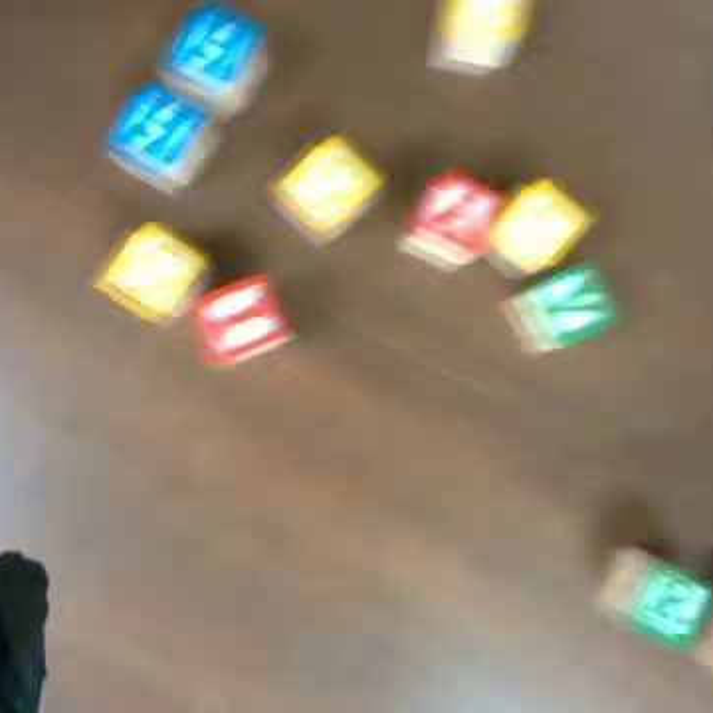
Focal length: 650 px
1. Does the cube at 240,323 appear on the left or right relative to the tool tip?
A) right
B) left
B
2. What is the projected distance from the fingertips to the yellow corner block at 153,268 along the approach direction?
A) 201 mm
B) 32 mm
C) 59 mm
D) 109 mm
A
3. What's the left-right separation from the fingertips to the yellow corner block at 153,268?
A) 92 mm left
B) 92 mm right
A
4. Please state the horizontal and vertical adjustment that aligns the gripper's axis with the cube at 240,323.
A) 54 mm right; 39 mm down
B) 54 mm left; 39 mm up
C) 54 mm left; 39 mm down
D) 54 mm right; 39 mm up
C
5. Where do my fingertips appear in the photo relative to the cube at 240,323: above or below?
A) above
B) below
B
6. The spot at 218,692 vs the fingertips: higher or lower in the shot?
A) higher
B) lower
B
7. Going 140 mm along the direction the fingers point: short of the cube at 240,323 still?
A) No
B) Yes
B
